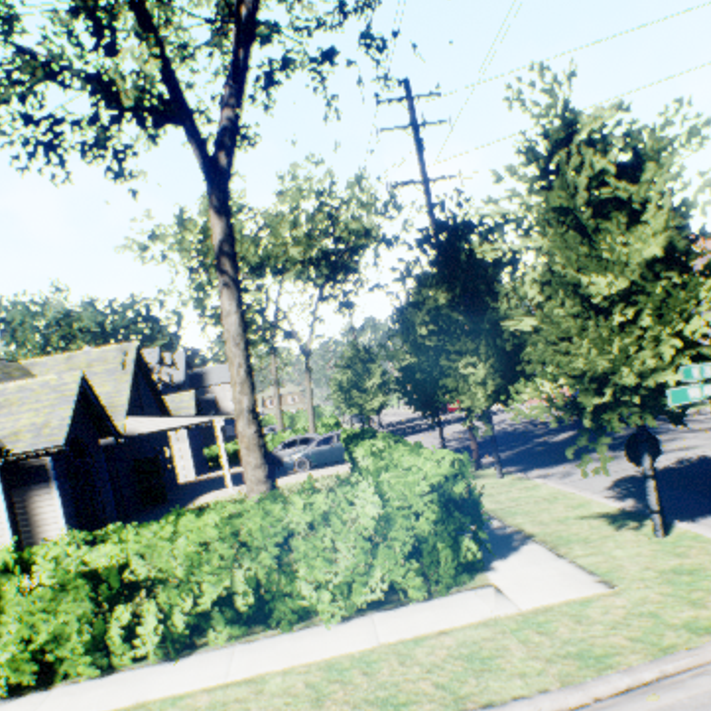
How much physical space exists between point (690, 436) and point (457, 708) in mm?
15743

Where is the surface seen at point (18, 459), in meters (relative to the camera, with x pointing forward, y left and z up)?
(16.66, 8.65, -2.80)

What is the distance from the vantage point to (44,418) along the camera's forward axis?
17.9m

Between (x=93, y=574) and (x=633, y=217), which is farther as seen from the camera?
(x=633, y=217)

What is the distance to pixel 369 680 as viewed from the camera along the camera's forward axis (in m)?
6.04

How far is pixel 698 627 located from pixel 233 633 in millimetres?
5521

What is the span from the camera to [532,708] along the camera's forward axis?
16.1ft

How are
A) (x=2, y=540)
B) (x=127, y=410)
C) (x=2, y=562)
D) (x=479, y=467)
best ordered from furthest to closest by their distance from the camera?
(x=127, y=410) > (x=479, y=467) > (x=2, y=540) > (x=2, y=562)

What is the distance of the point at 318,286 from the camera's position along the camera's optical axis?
42298 mm

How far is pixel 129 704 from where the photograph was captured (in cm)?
672

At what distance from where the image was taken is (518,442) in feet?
83.0

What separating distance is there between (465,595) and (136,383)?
27.3 metres

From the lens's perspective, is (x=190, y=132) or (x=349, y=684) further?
(x=190, y=132)

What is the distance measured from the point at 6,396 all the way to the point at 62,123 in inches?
346

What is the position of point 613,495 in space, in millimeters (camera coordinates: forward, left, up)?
(12480, -5345, -2927)

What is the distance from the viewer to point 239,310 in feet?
48.8

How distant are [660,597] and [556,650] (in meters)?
1.62

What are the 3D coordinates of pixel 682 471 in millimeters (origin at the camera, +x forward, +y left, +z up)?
(13345, -7260, -2613)

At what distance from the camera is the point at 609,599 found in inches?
268

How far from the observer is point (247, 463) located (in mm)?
14563

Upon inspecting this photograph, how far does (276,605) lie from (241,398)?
7211 millimetres

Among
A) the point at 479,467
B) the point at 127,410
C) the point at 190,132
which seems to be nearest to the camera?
the point at 190,132
